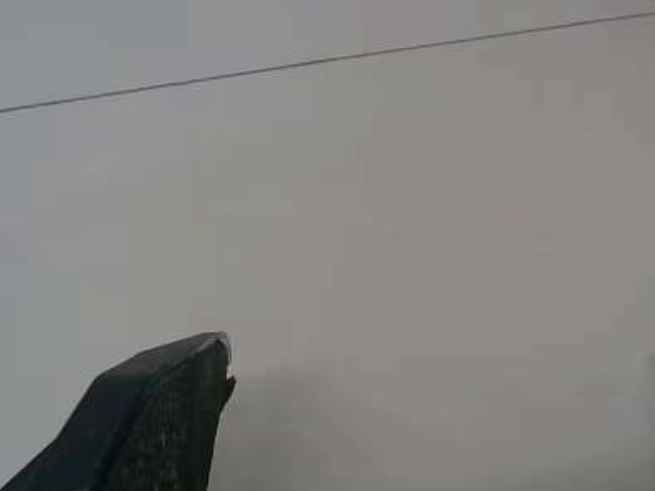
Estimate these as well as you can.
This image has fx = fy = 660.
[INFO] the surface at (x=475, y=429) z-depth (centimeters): 9.9
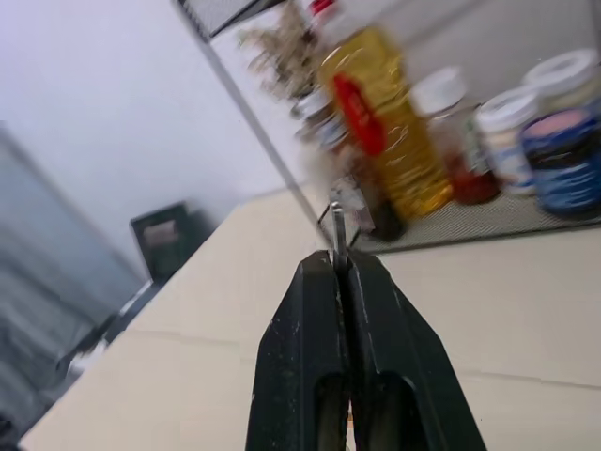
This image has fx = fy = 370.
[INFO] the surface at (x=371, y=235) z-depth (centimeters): 46.0
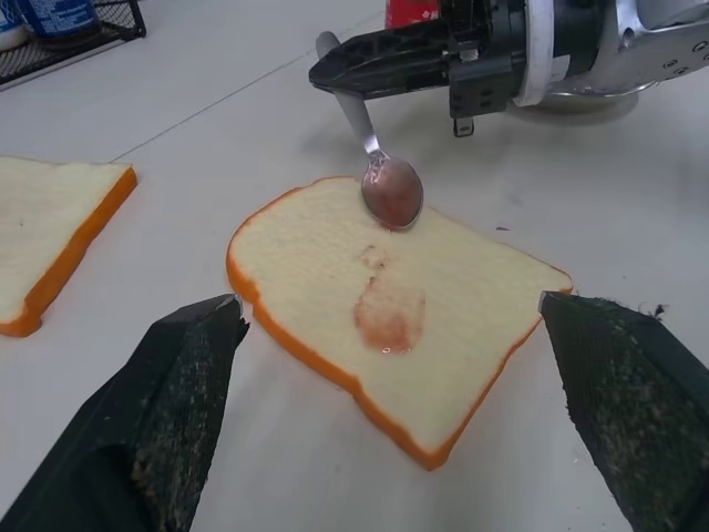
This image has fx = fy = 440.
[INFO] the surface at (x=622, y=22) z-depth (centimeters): 18.0
